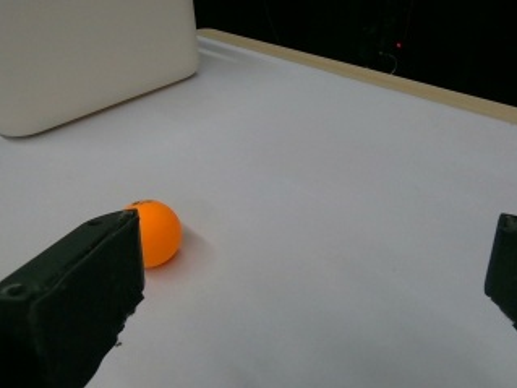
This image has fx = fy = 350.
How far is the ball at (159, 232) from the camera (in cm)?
20.8
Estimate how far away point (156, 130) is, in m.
0.35
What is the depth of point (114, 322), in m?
0.07
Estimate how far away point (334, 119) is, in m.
0.36
